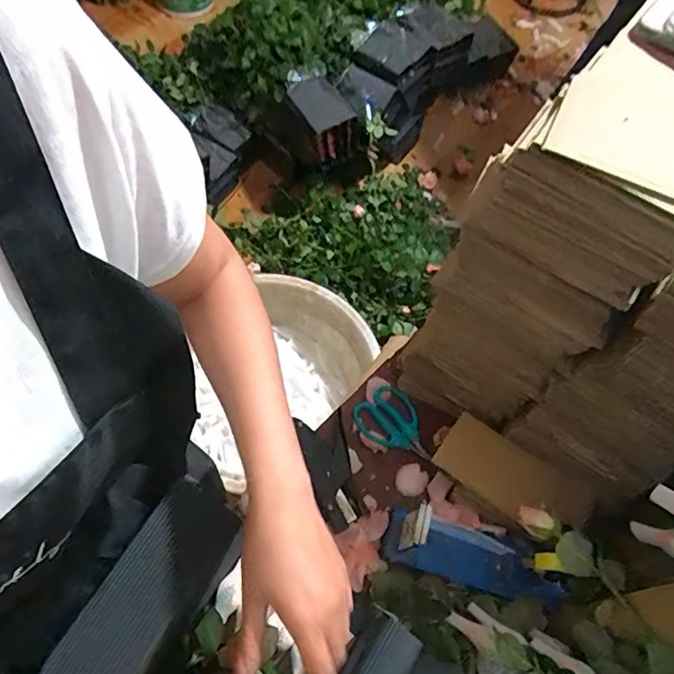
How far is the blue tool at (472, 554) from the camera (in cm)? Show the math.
Edges: (387, 528), (565, 591)
True span across the view: about 21.6 cm
Apparent span = sqrt((565 - 387)^2 + (591 - 528)^2) = 189 px
Focal length: about 510 px
Depth = focal length * true span / apparent span = 510 * 21.6 / 189 = 58.3 cm
